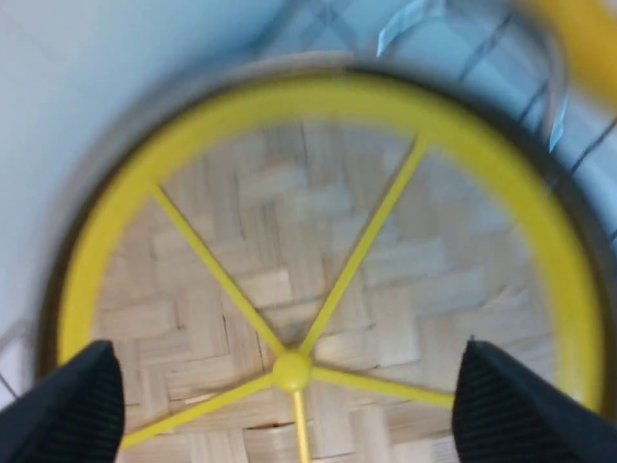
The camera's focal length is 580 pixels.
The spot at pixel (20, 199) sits 24.7 centimetres from the camera.
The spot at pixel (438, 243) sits 23.1 centimetres from the camera.
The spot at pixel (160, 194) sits 24.4 centimetres from the camera.
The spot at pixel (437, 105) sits 24.4 centimetres from the camera.
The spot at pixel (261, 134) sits 24.7 centimetres from the camera.
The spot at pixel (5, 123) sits 21.3 centimetres from the camera.
